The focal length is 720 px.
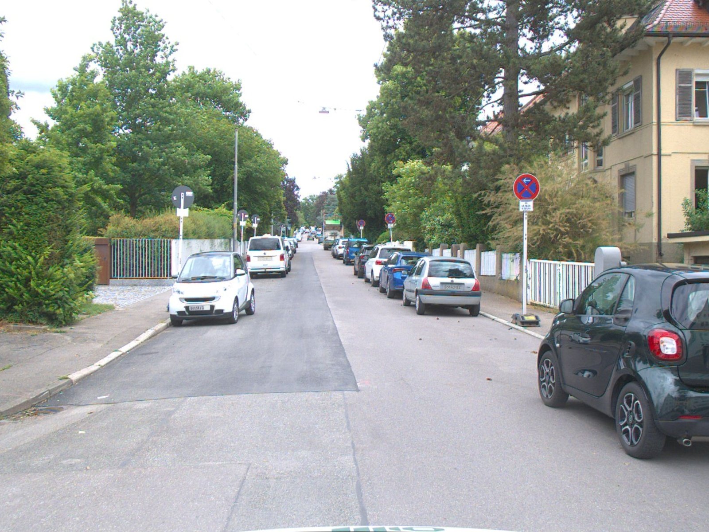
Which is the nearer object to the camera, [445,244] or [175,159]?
[445,244]

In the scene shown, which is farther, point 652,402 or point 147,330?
point 147,330

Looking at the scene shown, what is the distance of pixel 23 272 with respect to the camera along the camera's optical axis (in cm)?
1377

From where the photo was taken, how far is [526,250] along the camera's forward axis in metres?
21.0

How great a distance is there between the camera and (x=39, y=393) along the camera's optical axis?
8448 mm

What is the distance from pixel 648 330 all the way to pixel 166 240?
23.7 m

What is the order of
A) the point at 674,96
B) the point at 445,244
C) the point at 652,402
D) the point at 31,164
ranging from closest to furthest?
the point at 652,402 → the point at 31,164 → the point at 674,96 → the point at 445,244

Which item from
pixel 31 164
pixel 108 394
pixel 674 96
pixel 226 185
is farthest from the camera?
pixel 226 185

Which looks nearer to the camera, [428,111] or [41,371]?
[41,371]

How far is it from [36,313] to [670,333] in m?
12.0

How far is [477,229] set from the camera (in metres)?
26.2

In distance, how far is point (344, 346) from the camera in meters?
11.8

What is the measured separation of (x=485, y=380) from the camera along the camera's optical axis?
9170 mm

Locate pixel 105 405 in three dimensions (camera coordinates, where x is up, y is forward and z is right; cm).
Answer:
(-148, 796, -277)

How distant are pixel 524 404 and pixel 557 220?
14.0 meters

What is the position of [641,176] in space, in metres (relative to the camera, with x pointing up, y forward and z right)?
(3.21, 26.85, 10.76)

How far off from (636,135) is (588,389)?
74.5ft

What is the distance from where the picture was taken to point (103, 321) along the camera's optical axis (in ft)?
50.6

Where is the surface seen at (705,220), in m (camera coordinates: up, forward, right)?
(1.40, 22.93, 11.22)

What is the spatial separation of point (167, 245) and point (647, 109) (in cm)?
1864

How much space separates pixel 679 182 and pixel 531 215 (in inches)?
296

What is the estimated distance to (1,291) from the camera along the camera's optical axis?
45.6ft

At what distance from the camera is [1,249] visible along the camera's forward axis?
1373 centimetres
